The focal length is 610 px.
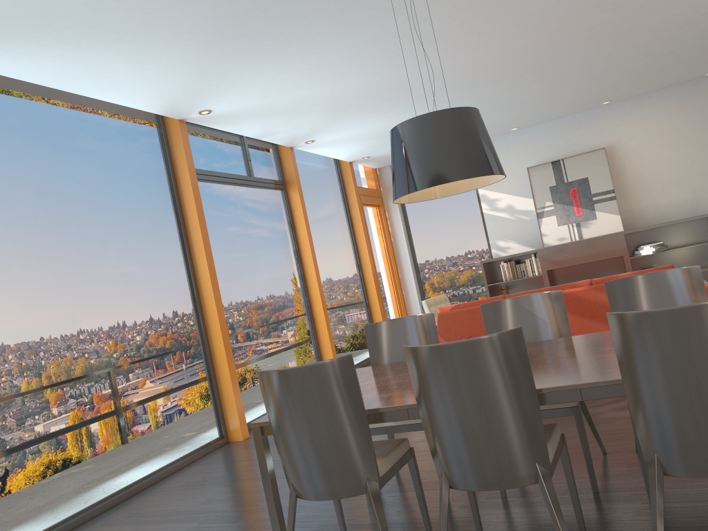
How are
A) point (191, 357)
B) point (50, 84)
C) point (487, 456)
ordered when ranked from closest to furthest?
point (487, 456), point (50, 84), point (191, 357)

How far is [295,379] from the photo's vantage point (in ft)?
8.17

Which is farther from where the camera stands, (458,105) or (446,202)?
(446,202)

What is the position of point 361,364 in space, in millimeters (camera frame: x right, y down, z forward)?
(117, 1531, 9035)

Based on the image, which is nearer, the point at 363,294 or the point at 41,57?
the point at 41,57

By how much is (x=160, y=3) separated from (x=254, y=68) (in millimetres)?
1399

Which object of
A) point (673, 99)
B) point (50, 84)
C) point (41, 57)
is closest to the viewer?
point (41, 57)

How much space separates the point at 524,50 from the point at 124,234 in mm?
4168

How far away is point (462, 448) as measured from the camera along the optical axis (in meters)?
2.30

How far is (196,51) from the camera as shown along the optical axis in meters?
4.50

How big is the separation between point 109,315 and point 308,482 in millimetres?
2959

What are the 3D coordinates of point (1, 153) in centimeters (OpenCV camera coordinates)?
(-248, -75, 432)

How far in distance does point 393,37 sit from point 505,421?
12.1 ft

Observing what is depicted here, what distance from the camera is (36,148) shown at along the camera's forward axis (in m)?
4.60

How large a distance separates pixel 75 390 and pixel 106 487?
76cm

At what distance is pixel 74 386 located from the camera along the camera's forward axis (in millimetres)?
4467

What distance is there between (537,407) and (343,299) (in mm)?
6771

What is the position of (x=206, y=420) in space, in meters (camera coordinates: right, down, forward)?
(-1.37, 1.49, 5.70)

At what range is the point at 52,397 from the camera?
4.28m

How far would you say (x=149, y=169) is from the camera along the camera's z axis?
570cm

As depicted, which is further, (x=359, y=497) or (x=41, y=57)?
(x=41, y=57)

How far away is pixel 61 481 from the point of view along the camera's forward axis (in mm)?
4213

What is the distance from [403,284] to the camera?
35.7ft
